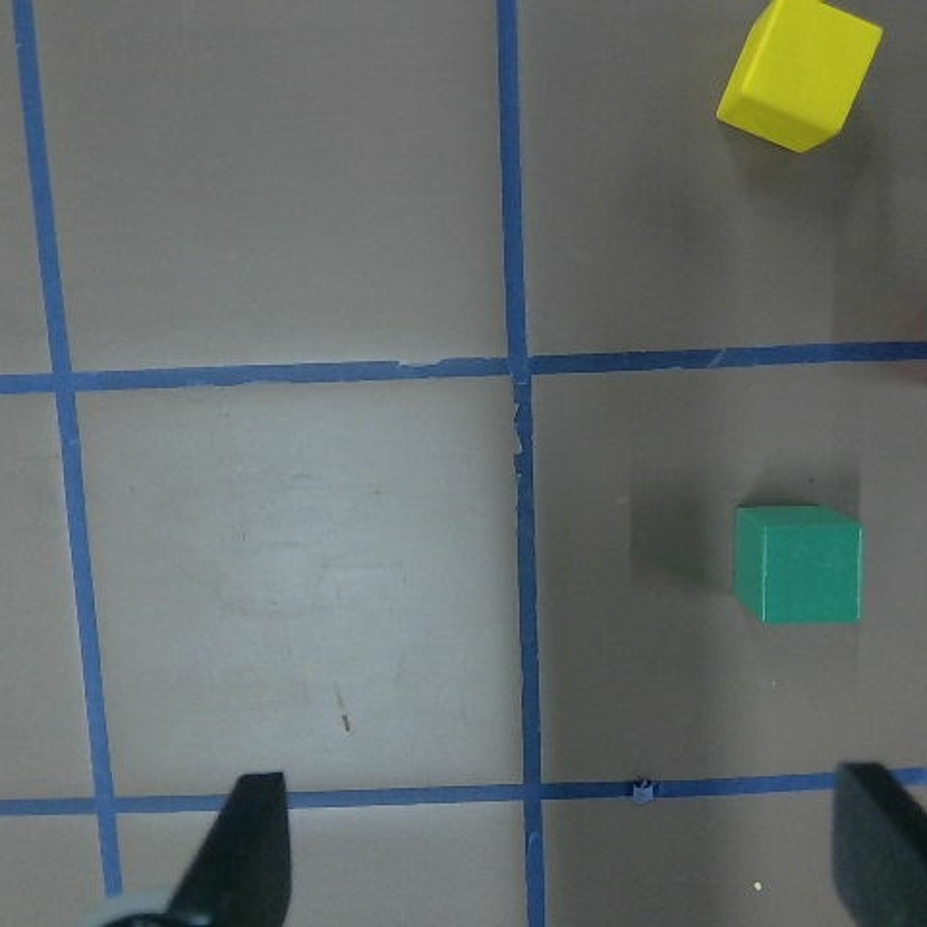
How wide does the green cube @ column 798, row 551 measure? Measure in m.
0.060
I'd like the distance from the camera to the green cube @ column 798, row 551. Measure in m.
0.432
